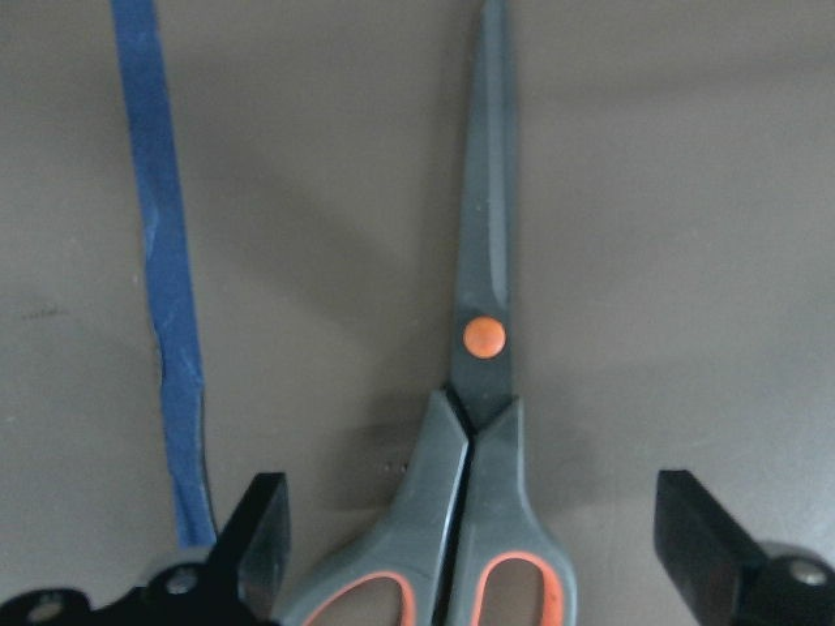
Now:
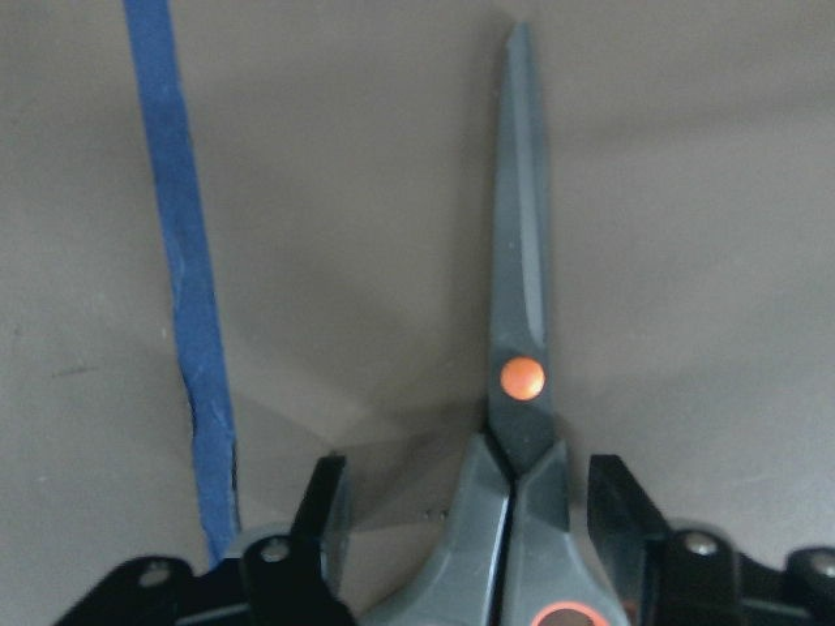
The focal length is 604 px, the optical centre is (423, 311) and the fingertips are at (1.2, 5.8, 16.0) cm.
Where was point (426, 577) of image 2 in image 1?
[384, 525]
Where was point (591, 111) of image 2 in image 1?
[562, 78]
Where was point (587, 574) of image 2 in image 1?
[538, 525]
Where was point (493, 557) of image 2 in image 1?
[450, 507]
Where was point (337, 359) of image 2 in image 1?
[306, 313]
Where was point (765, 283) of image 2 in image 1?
[719, 256]
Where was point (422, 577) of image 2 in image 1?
[380, 525]
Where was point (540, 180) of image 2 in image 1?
[509, 143]
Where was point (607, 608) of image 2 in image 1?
[555, 558]
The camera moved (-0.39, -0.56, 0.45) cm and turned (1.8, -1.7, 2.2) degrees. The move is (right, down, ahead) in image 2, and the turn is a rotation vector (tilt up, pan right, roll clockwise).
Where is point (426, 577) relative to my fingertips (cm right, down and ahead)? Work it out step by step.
In image 1: (384, 525)
Lens distortion: small
With the camera's turn undone = (384, 525) rotated by (-1.8, 1.7, -2.2) degrees = (410, 547)
Disparity in y = 547 - 577 = -30 px
Pixels from centre = 547 - 311 = 236 px
Depth = (focal length · move down - pixels from centre · move ahead) / disparity = (604 · (-0.56) - 236 · 0.45) / (-30) = (-338.24 - 106.2) / (-30) = -444.44 / (-30) = 14.8 cm
Right of the camera = (x - centre x) · depth / focal length = (426 - 423) · 14.8 / 604 = 0.1 cm
Down from the camera = (y - centre y) · depth / focal length = (577 - 311) · 14.8 / 604 = 6.5 cm
Offset = (right, down, depth) - fingertips = (0.1, 6.5, 14.8) - (1.2, 5.8, 16.0) = (-1.1, 0.7, -1.2) cm
Between the fingers? yes
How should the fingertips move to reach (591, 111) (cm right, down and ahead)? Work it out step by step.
In image 1: (562, 78)
Lens distortion: small
With the camera's turn undone = (562, 78) rotated by (-1.8, 1.7, -2.2) degrees = (571, 93)
Disparity in x = 571 - 591 = -20 px
Pixels from centre = 571 - 423 = 148 px
Depth = (focal length · move right - pixels from centre · move ahead) / disparity = (604 · (-0.39) - 148 · 0.45) / (-20) = (-235.56 - 66.6) / (-20) = -302.16 / (-20) = 15.1 cm
Right of the camera = (x - centre x) · depth / focal length = (591 - 423) · 15.1 / 604 = 4.2 cm
Down from the camera = (y - centre y) · depth / focal length = (111 - 311) · 15.1 / 604 = -5.0 cm
Offset = (right, down, depth) - fingertips = (4.2, -5.0, 15.1) - (1.2, 5.8, 16.0) = (3.0, -10.8, -0.9) cm
Between the fingers? no
